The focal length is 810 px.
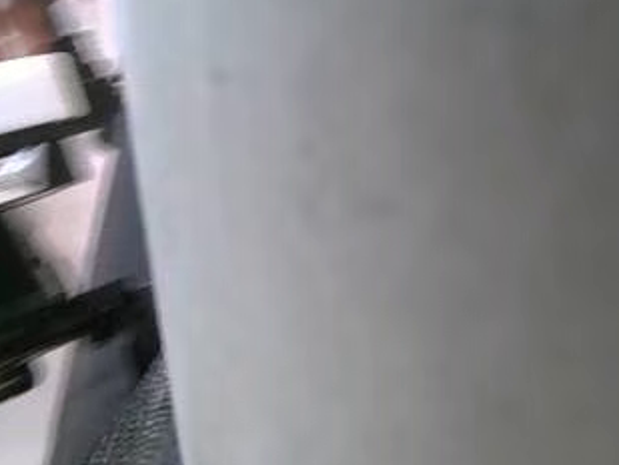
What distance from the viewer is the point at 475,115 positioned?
0.044 m

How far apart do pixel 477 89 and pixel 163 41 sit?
21 mm

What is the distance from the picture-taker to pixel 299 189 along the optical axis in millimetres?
50

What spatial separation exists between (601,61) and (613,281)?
0.013m

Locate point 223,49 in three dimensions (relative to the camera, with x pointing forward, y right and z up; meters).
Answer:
(0.049, -0.005, 0.011)

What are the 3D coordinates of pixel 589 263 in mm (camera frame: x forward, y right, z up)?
(46, 16, -2)

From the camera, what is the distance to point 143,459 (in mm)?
69

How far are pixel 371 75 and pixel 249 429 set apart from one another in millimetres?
28

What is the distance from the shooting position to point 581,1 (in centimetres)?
4.0

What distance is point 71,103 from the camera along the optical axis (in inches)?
6.71

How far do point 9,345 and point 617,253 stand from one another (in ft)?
0.614

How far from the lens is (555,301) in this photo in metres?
0.047

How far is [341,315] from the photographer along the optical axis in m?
0.052

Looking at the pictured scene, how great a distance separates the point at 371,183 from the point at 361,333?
0.010 metres

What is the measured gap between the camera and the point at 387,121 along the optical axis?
0.046 metres

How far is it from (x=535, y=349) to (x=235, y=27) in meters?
0.026

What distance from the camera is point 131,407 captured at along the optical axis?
77 mm

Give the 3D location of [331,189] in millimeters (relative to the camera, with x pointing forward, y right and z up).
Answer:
(49, 1, 3)
